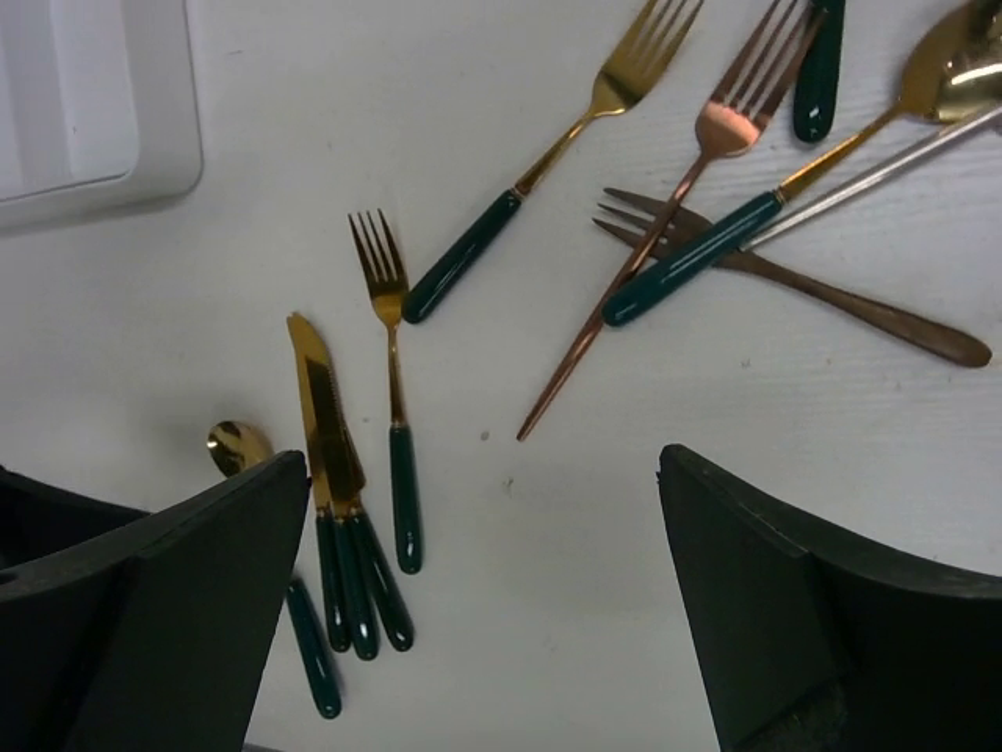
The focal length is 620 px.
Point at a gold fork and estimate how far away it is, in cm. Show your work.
Location: (381, 259)
Endpoints: (374, 223), (422, 563)
Size in pixels = √((422 − 374)² + (563 − 223)²) = 343 px
Physical size ≈ 18.2 cm
Distance = focal length × physical size ÷ size in pixels = 620 × 18.2 ÷ 343 = 32.9 cm
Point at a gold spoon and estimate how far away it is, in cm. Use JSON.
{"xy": [238, 447], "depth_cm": 36.1}
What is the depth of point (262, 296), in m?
0.35
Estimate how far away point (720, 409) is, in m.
0.27
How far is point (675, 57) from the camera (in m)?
0.26
